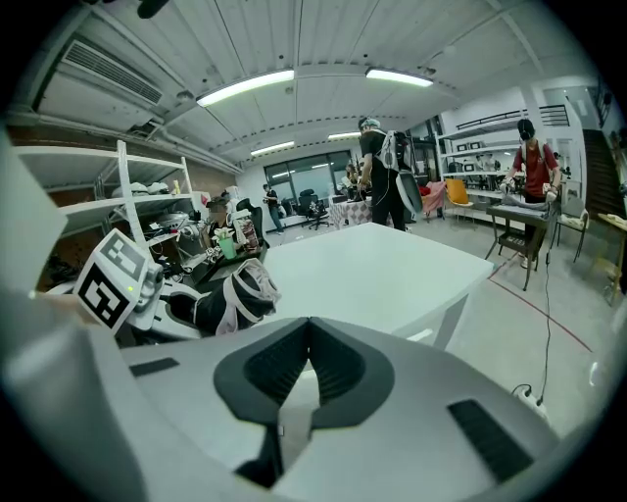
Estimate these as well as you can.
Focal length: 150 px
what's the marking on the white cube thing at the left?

black and white square tag patterns

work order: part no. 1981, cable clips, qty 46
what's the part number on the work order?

part no. 1981

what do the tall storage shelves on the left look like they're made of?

they look like they're made of white painted metal.

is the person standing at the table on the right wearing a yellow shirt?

no, their shirt is dark red.

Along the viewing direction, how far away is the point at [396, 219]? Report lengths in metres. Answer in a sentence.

I'd estimate 1.51 meters.

